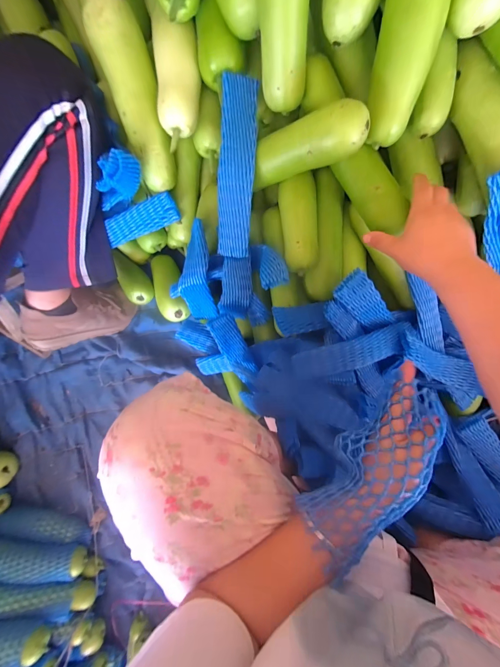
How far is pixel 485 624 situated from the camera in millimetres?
323

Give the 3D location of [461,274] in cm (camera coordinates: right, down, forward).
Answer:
(21.0, -5.8, 26.6)

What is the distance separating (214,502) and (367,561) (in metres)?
0.207

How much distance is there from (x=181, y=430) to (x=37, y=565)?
2.259 feet

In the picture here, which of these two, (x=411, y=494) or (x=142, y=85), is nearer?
(x=411, y=494)

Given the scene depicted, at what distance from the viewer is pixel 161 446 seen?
25.4cm

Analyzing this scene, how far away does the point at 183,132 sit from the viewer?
0.391m

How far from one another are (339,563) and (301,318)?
1.015ft

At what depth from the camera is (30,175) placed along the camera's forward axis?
0.368 m

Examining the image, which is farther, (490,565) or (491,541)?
(491,541)

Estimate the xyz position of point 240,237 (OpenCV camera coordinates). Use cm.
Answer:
(-1.6, -15.6, 43.5)

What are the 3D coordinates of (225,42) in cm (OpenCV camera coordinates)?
(-3.1, -37.3, 34.4)

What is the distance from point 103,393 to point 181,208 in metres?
0.477

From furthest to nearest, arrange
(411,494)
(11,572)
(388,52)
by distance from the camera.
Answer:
1. (11,572)
2. (388,52)
3. (411,494)

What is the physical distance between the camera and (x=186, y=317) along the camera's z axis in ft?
1.951

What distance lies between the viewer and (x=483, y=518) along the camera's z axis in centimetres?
42.6

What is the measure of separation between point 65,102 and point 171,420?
0.451 metres

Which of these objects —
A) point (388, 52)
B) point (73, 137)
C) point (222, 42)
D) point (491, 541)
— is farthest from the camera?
point (491, 541)

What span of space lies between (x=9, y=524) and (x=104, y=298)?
0.616 meters

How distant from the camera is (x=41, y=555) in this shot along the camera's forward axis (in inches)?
24.33

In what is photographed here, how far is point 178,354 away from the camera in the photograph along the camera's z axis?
632 millimetres

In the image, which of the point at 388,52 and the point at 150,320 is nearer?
the point at 388,52

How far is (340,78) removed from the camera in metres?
0.355
